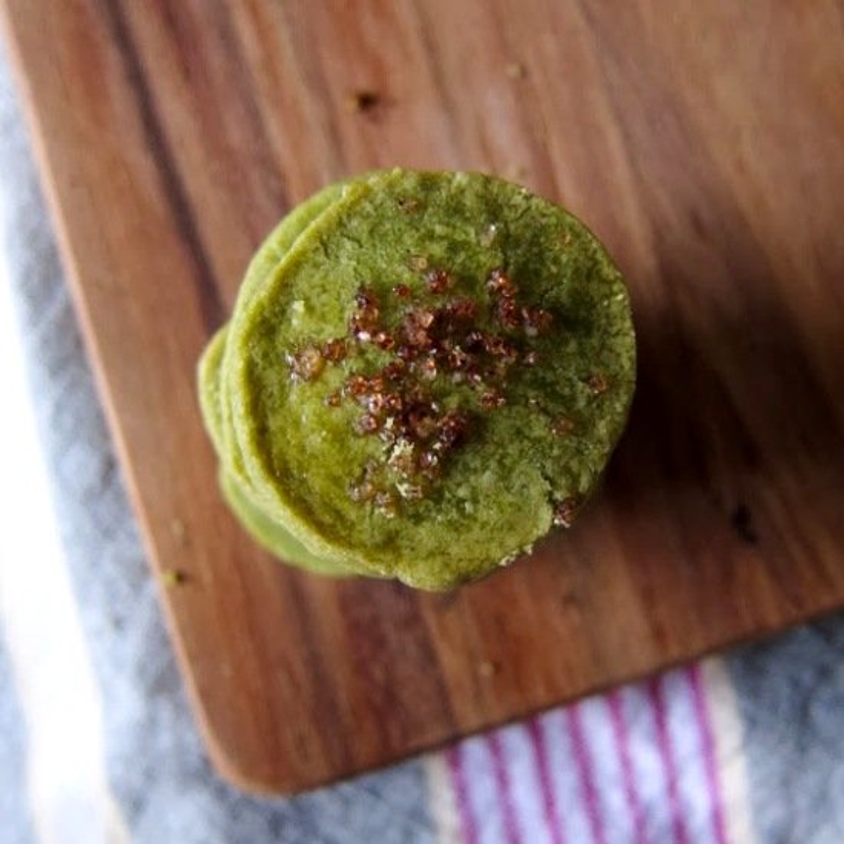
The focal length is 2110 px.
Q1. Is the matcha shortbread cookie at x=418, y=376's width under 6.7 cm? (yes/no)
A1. yes

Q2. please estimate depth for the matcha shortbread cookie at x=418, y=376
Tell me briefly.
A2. Maybe 23.0 cm.

